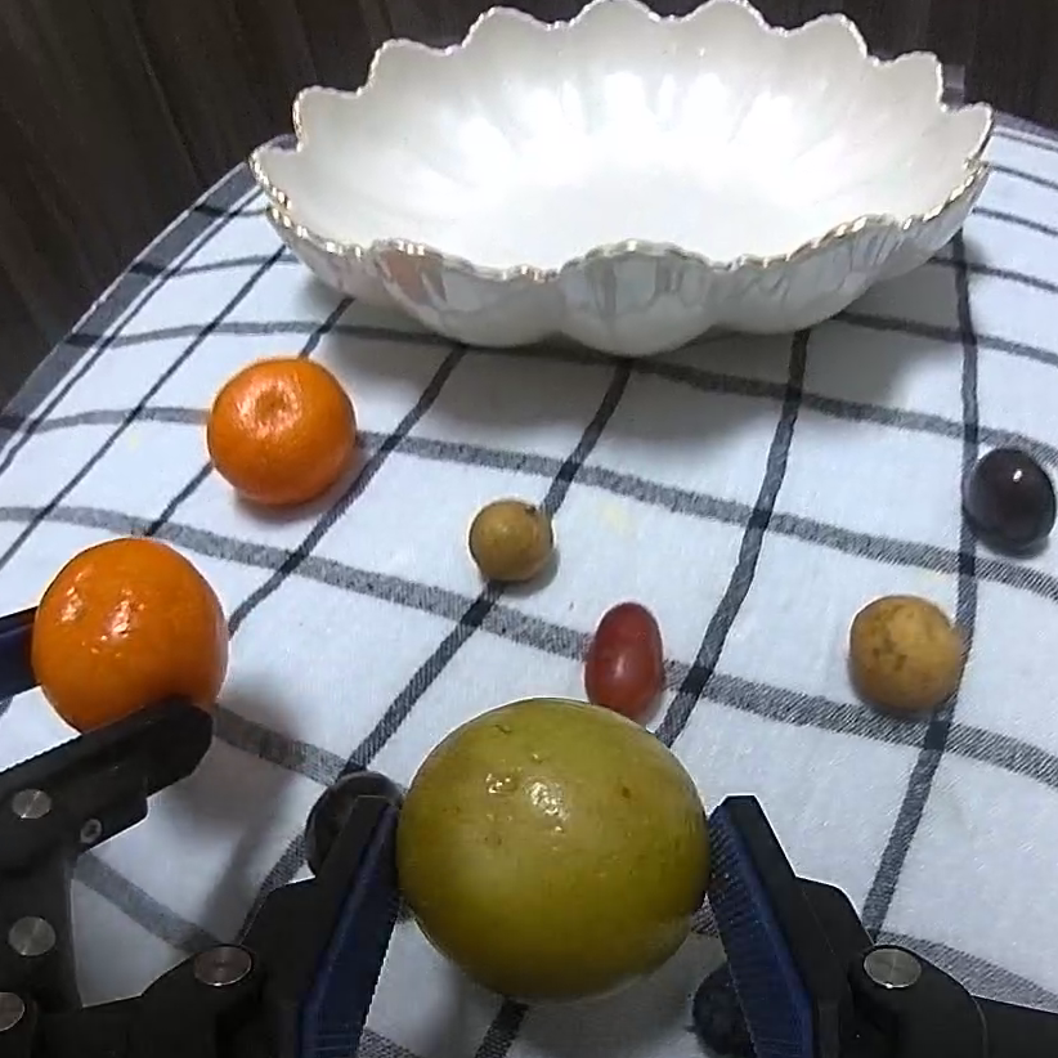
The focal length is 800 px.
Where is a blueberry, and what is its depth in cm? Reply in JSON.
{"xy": [1011, 501], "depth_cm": 18.4}
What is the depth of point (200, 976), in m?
0.070
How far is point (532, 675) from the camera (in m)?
0.195
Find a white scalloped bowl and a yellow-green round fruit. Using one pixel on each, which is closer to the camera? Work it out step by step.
White scalloped bowl: at (618, 175), depth ≈ 33.0 cm
Yellow-green round fruit: at (554, 832), depth ≈ 9.7 cm
Depths: 9.7 < 33.0
Answer: yellow-green round fruit
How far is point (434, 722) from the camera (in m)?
0.190
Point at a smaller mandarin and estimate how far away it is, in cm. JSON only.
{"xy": [282, 425], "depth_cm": 21.9}
